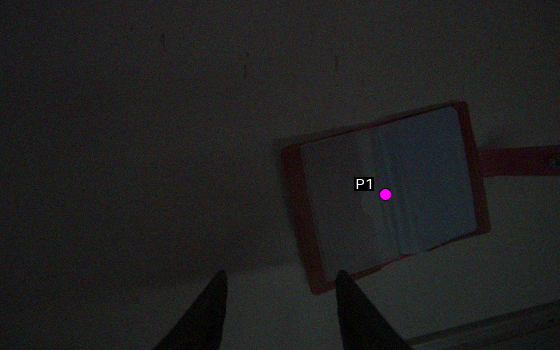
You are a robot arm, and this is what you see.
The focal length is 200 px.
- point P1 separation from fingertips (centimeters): 10.3
